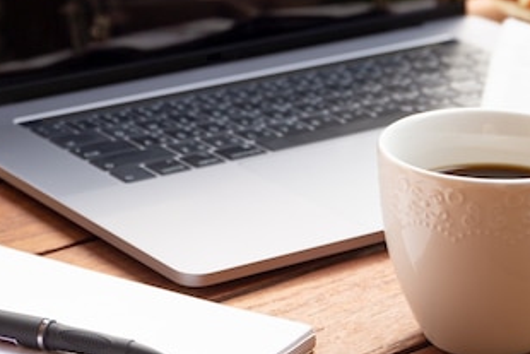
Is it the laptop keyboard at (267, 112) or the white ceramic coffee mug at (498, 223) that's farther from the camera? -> laptop keyboard
